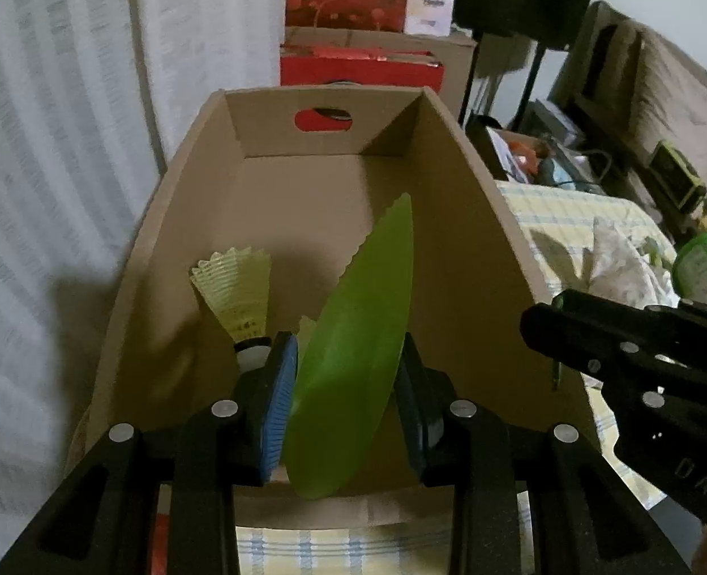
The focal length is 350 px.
Input: Is the point at [381, 77] further back in the scene than the point at [93, 239]? Reply YES or NO.
Output: YES
Input: Which sits closer to the camera, the point at [305, 490] or the point at [402, 57], in this frame?
Output: the point at [305, 490]
Input: What depth would a depth sensor at the camera report for the point at [369, 470]?
Output: around 20.2 cm
Input: Checking: how far is the point at [425, 38] from my camera right now?
Output: around 51.8 cm
Input: Where along the depth axis is the point at [211, 153], counting from the camera?
Output: around 28.4 cm
